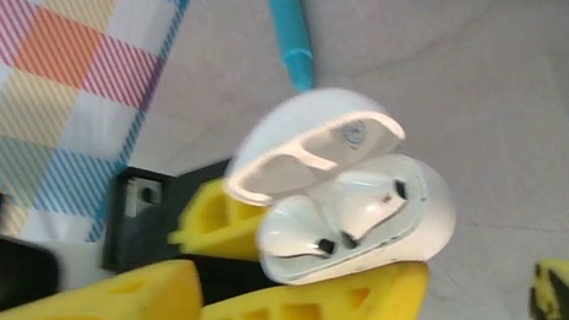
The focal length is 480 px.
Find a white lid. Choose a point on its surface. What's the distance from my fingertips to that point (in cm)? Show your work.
Where the fingertips would meet: pixel (363, 285), depth ≈ 9.3 cm
White lid: pixel (319, 133), depth ≈ 10.8 cm
Ahead = object depth − fingertip depth = 10.8 − 9.3 = 1.5 cm
Right of the fingertips ≈ -1.0 cm
Down from the fingertips ≈ -2.8 cm
Distance = √(ahead² + right² + down²) = √(1.5² + (-1.0)² + (-2.8)²) = 3.3 cm
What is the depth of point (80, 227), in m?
0.71
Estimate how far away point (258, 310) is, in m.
0.12
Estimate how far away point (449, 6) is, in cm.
40.7
